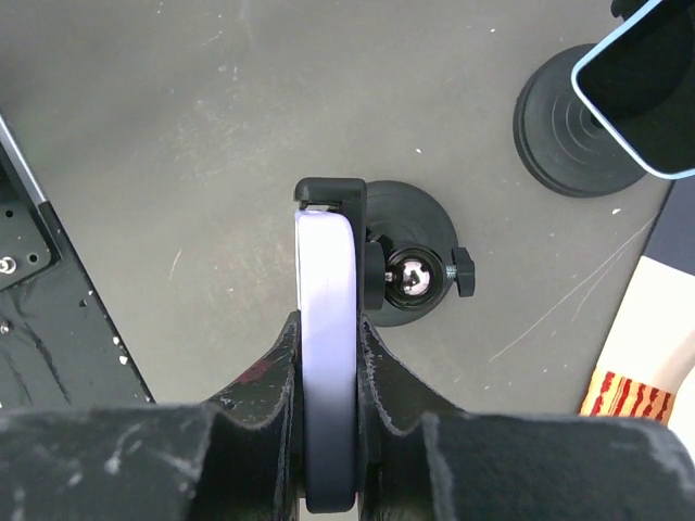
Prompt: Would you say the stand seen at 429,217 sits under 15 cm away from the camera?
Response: No

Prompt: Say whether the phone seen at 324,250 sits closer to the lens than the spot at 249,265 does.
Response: Yes

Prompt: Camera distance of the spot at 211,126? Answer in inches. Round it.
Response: 13 in

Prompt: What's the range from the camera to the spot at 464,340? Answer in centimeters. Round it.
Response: 34 cm

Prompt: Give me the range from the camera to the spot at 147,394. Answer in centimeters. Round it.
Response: 35 cm

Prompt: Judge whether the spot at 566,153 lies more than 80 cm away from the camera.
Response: No

